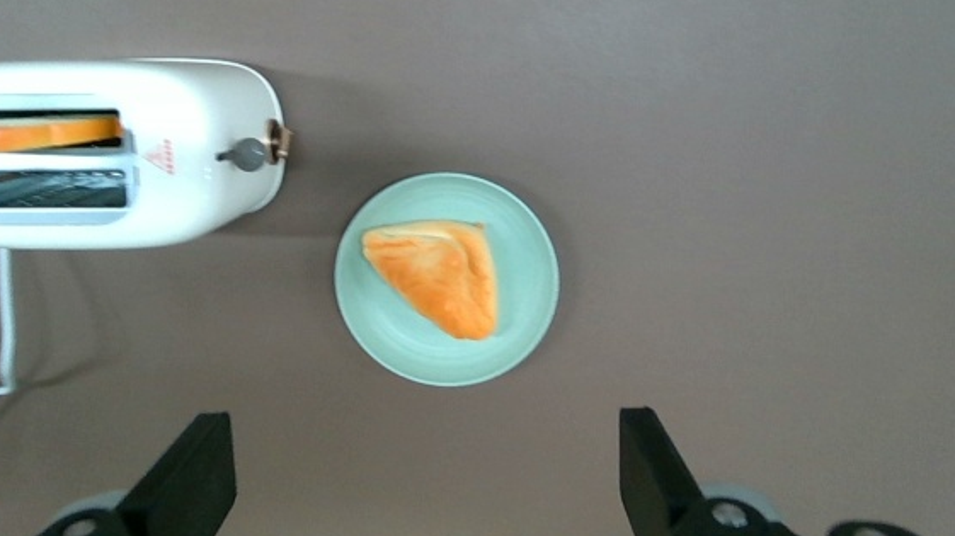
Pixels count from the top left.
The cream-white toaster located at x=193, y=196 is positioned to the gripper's left.
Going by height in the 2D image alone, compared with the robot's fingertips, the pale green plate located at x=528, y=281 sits higher.
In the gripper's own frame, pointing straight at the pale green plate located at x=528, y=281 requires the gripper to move down.
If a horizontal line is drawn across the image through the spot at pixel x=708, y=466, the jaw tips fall above it.
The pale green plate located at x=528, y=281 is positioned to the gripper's right.
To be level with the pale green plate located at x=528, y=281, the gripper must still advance 436 mm.
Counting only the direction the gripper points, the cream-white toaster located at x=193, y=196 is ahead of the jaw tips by 289 mm.
